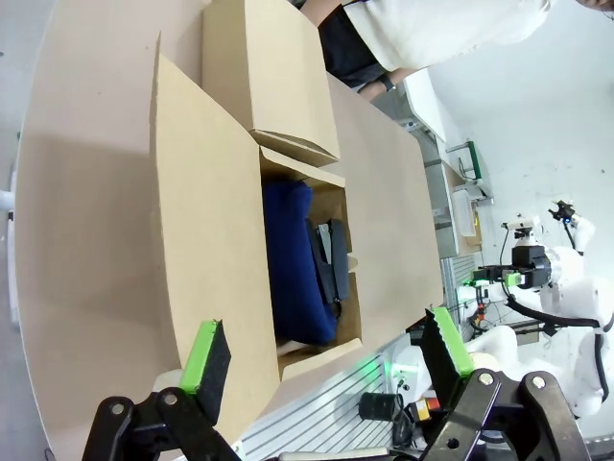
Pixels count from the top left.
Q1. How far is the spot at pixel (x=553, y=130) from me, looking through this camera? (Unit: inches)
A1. Maybe 101.2 in.

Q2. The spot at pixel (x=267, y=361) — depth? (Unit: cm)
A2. About 29.6 cm.

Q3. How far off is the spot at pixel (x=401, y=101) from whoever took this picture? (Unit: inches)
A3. It's about 58.0 in away.

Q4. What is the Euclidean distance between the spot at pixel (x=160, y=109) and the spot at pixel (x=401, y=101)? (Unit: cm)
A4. Approximately 150.4 cm.

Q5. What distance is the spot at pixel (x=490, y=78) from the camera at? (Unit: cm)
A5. 239.4 cm from the camera.

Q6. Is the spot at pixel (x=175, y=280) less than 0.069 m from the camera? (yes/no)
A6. no

